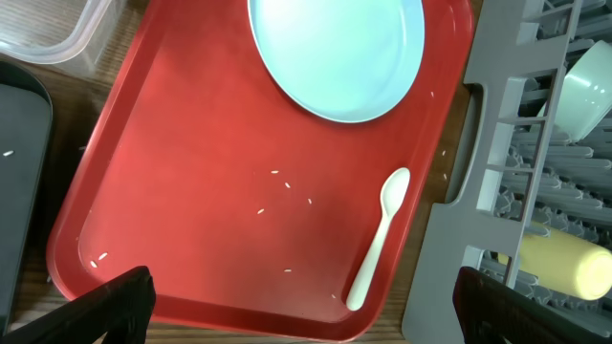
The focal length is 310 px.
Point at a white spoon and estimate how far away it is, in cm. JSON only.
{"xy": [396, 184], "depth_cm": 33.1}
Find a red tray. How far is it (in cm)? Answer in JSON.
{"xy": [203, 128], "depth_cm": 24.8}
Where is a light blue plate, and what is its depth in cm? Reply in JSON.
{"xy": [340, 46], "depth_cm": 29.6}
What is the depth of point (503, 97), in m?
0.324
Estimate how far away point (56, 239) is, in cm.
20.0
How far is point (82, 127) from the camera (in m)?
0.214
